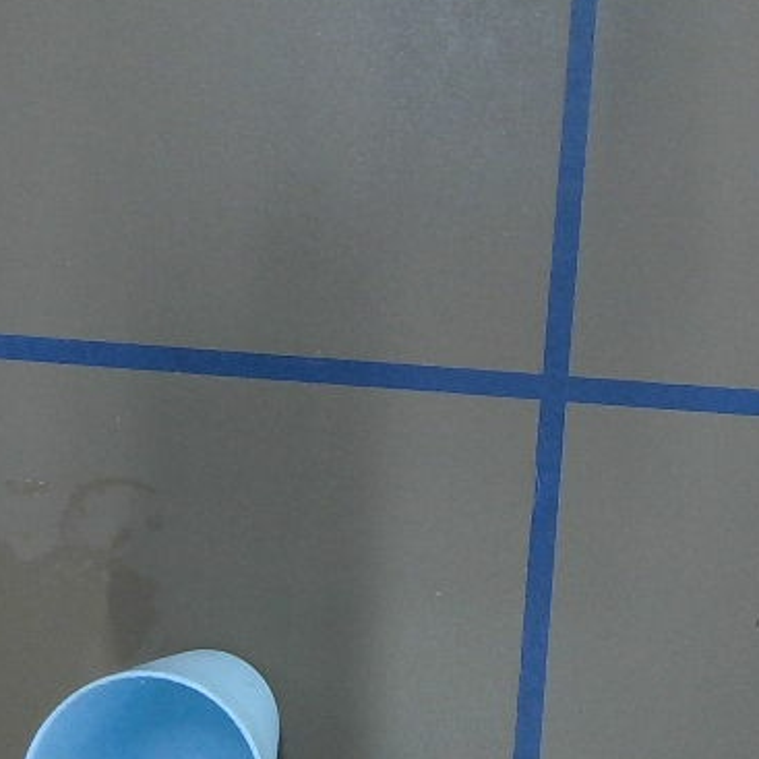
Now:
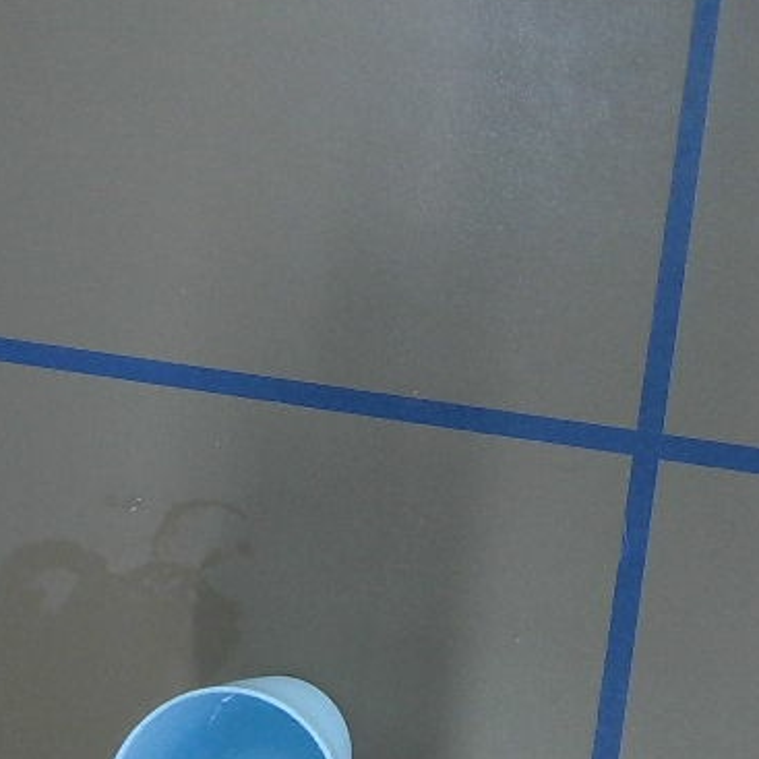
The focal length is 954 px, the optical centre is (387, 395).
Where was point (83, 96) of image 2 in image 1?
out of view
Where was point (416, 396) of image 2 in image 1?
[319, 355]
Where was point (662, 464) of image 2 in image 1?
[570, 406]
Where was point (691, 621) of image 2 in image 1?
[607, 560]
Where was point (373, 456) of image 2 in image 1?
[279, 420]
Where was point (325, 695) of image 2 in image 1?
[248, 665]
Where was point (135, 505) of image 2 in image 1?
[38, 489]
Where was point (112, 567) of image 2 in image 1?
[20, 554]
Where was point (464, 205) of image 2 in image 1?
[354, 155]
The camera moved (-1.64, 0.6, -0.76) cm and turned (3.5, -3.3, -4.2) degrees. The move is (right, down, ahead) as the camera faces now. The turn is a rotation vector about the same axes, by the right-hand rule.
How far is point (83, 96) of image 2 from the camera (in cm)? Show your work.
Match in image 1: out of view, so can't triangulate
Estimated depth ≈ 41.5 cm
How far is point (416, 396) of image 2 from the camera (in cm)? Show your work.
Match in image 1: (319, 355)
Lens distortion: small
With the camera's turn undone = (319, 355) rotated by (-3.5, 3.3, 4.2) degrees = (375, 410)
Disparity in x = 375 - 416 = -41 px
Pixels from centre = 375 - 387 = -12 px
Depth = (focal length · move right - pixels from centre · move ahead) / disparity = (954 · (-1.64) - (-12) · (-0.76)) / (-41) = (-1564.56 - 9.12) / (-41) = -1573.68 / (-41) = 38.4 cm
